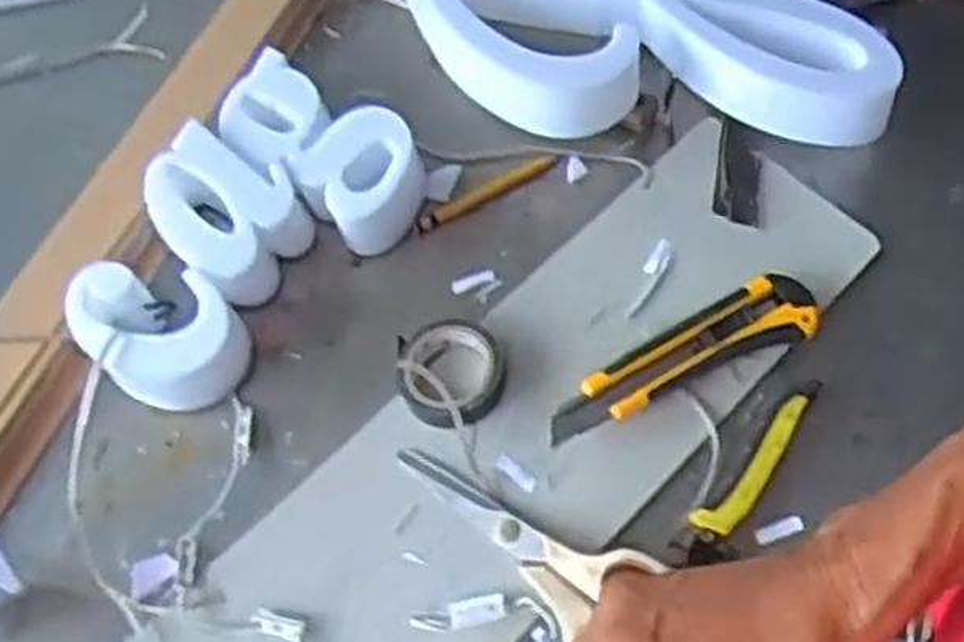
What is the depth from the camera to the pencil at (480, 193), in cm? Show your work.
Edge pixels: (417, 226), (560, 156)
True size parallel to the image plane ≈ 9.7 cm
Apparent size = √((560 − 417)² + (226 − 156)²) = 159 px
Focal length ≈ 1100 px
Depth = focal length × true size ÷ apparent size = 1100 × 9.7 ÷ 159 = 67.1 cm
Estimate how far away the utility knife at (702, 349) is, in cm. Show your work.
Edge pixels: (551, 420), (817, 304)
True size parallel to the image plane ≈ 16.1 cm
Apparent size = √((817 − 551)² + (420 − 304)²) = 290 px
Depth = focal length × true size ÷ apparent size = 1100 × 16.1 ÷ 290 = 61.1 cm
